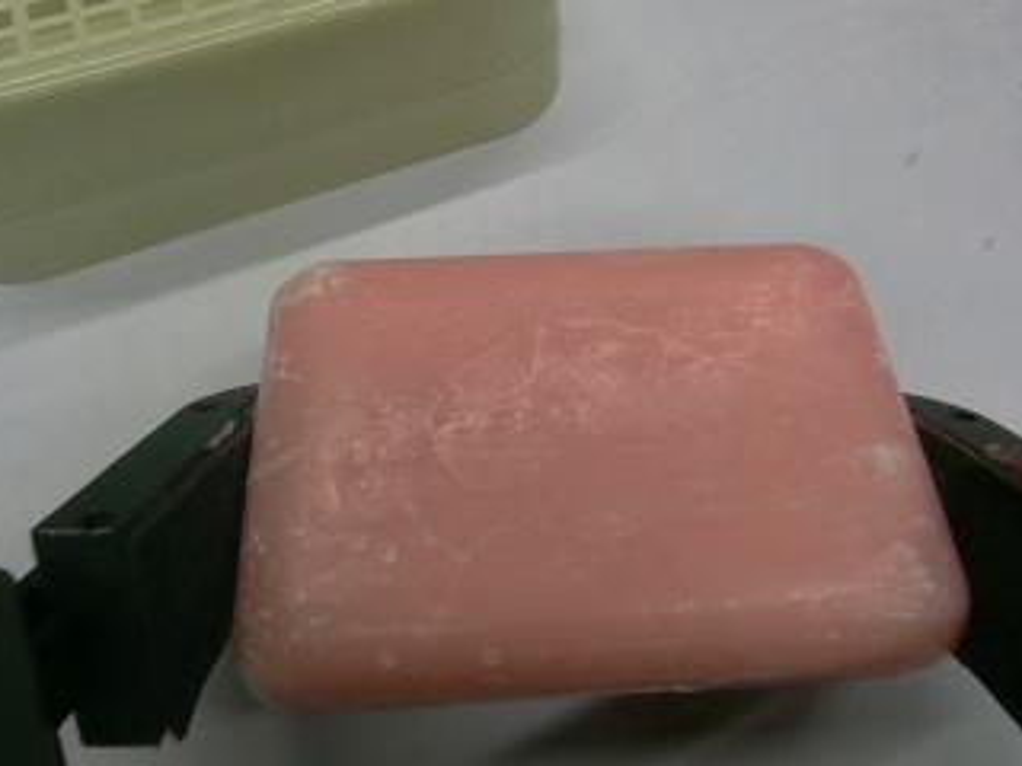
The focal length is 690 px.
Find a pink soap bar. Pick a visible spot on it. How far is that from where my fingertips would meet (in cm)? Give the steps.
Where the fingertips would meet: pixel (564, 422), depth ≈ 11.2 cm
Pink soap bar: pixel (592, 496), depth ≈ 6.9 cm
Forward = object depth - fingertip depth = 6.9 - 11.2 = -4.3 cm
Right of the fingertips ≈ -0.1 cm
Down from the fingertips ≈ 0.5 cm
Straight-line distance = sqrt(forward^2 + right^2 + down^2) = sqrt((-4.3)^2 + (-0.1)^2 + 0.5^2) = 4.3 cm
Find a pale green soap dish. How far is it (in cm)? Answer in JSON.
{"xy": [65, 129], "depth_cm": 10.5}
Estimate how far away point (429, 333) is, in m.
0.08
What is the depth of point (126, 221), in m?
0.12
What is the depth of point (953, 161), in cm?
13.3
